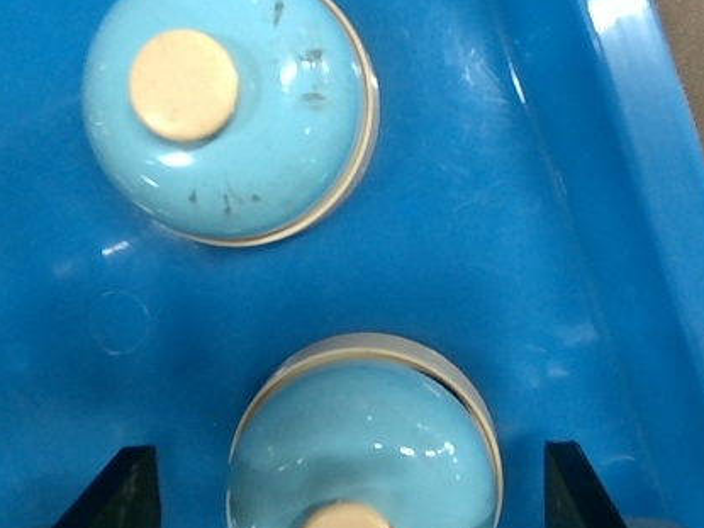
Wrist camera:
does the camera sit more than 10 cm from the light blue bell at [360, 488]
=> yes
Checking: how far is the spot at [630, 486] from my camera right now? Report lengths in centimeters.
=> around 16.1 cm
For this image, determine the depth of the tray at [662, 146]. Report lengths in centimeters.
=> around 12.3 cm
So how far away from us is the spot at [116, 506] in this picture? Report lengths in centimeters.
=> around 13.3 cm
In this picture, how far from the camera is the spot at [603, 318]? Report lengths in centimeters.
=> around 15.6 cm
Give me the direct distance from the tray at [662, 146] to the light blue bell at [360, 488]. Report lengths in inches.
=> around 3.5 in
